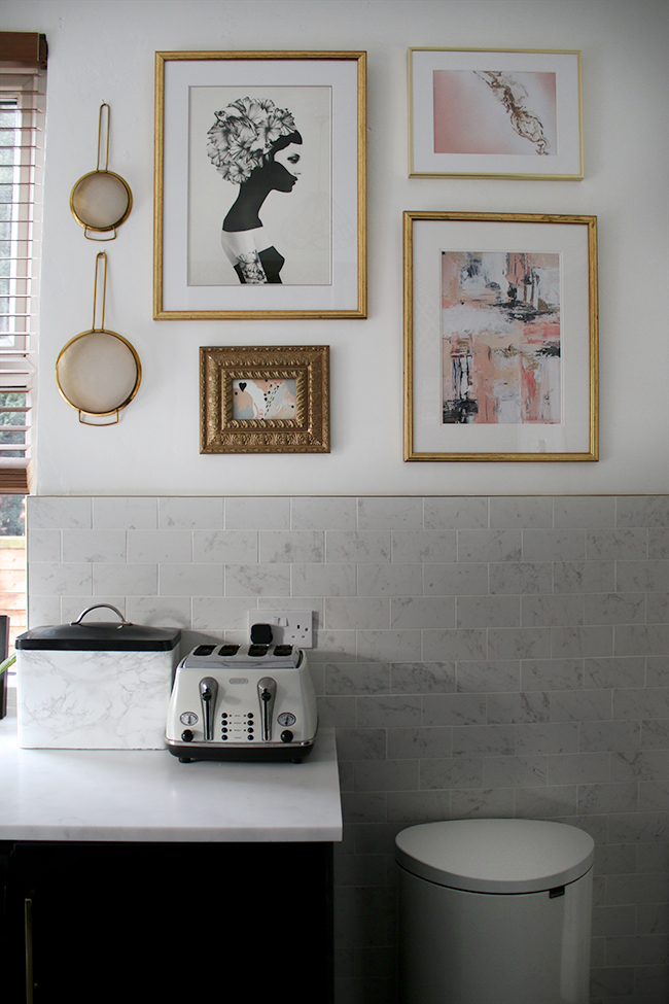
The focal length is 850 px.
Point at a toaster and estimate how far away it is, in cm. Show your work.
Position in the image: (242, 704)
Endpoints: (168, 710), (315, 698)
Size in the image = √((315 − 168)² + (710 − 698)²) = 147 px
True size ≈ 28.7 cm
Distance = focal length × true size ÷ size in the image = 850 × 28.7 ÷ 147 = 166.0 cm
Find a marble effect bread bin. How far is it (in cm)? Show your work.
Position in the image: (94, 684)
Endpoints: (18, 698), (174, 667)
Size in the image = √((174 − 18)² + (698 − 667)²) = 159 px
True size ≈ 32.9 cm
Distance = focal length × true size ÷ size in the image = 850 × 32.9 ÷ 159 = 175.9 cm
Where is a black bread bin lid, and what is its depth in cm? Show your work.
Position in the image: (101, 636)
Endpoints: (19, 636), (179, 636)
Size in the image = 179 − 19 = 160 px
True size ≈ 33.2 cm
Distance = focal length × true size ÷ size in the image = 850 × 33.2 ÷ 160 = 176.4 cm
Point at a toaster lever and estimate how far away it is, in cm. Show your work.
Position in the image: (267, 704)
Endpoints: (267, 677), (267, 741)
Size in the image = 741 − 677 = 64 px
True size ≈ 12.5 cm
Distance = focal length × true size ÷ size in the image = 850 × 12.5 ÷ 64 = 166.0 cm
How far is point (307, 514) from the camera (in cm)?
193.5
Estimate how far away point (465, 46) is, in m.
1.955
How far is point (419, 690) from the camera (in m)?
1.942
